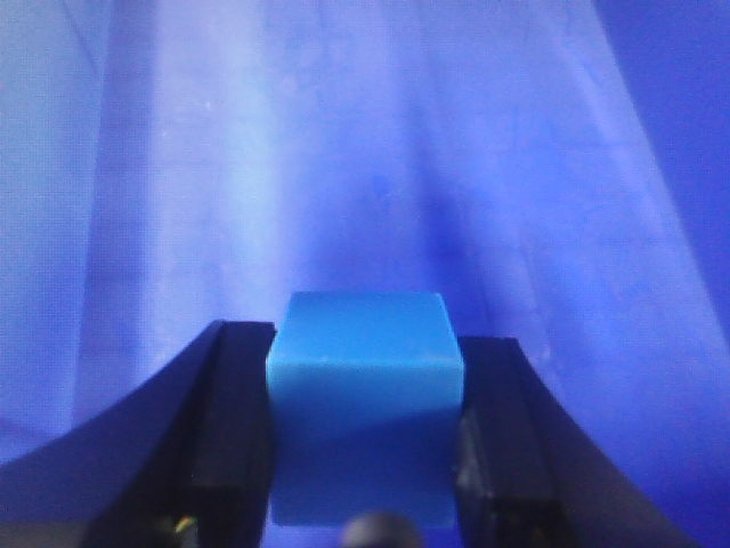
Q: Estimate how far from the lens the blue block @ <366, 365> is. Reply in plain English.
A: The range from the camera to the blue block @ <366, 365> is 9.2 centimeters.
Q: Wider than 1.6 centimeters? I mean the blue block @ <366, 365>.
A: yes
